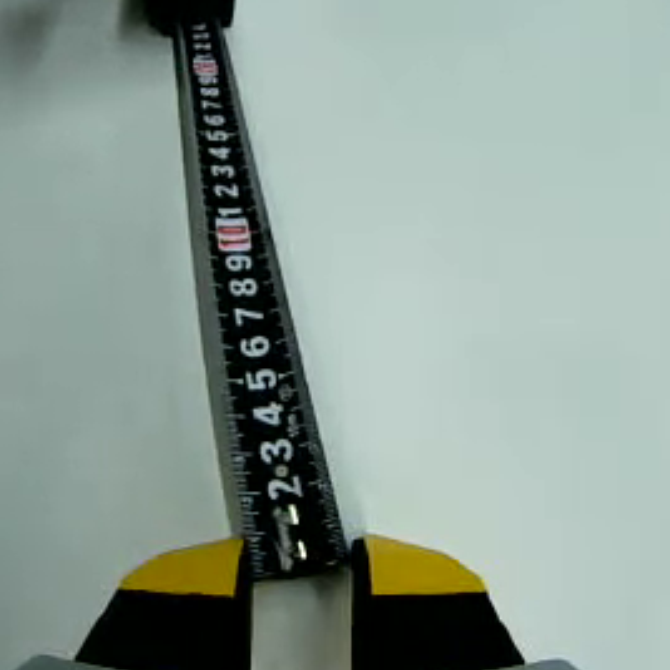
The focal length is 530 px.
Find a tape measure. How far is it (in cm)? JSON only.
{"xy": [274, 462], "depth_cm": 12.9}
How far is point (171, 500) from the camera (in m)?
0.13
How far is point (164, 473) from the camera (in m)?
0.13
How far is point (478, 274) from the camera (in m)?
0.17
